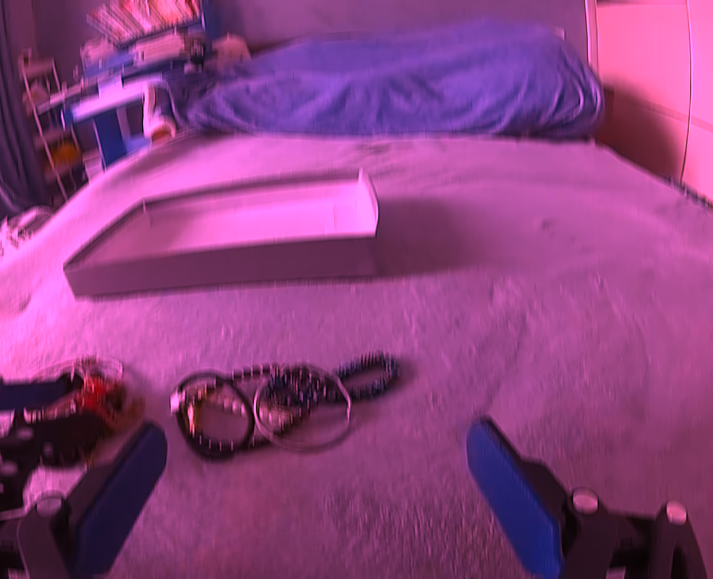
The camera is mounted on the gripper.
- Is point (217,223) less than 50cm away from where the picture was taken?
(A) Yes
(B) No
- (A)
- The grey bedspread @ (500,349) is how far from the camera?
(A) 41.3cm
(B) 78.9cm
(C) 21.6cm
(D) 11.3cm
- (C)
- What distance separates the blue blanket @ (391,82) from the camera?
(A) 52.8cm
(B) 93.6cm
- (B)
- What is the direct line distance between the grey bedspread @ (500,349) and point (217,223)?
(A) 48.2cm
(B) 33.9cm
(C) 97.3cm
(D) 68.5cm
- (B)
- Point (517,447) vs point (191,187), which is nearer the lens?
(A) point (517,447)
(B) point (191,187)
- (A)
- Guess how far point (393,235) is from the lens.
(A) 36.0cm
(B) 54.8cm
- (A)
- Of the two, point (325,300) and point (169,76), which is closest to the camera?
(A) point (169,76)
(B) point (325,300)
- (B)
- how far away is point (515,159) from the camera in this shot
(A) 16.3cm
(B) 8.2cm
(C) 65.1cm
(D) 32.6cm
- (C)
